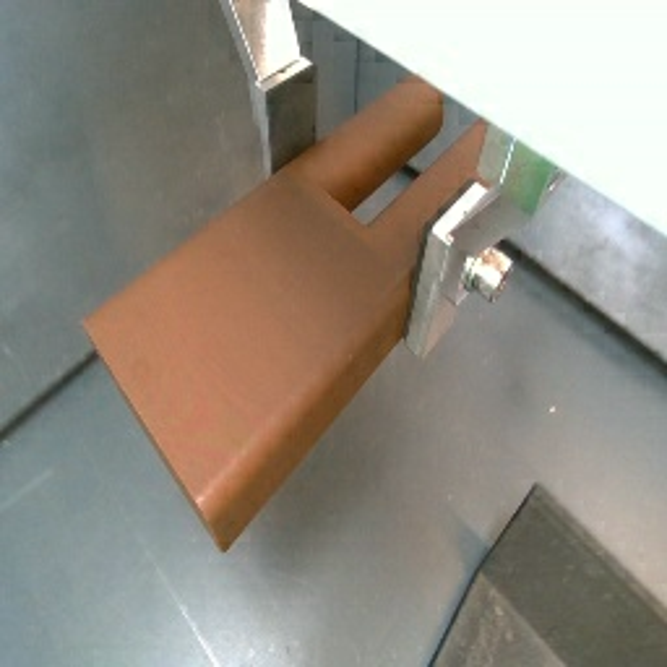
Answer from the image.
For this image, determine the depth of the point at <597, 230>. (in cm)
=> 24.8 cm
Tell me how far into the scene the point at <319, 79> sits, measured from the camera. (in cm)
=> 30.0 cm
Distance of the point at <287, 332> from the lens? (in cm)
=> 11.5 cm
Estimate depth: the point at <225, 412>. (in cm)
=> 10.3 cm
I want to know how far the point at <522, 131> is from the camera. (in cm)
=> 6.8 cm
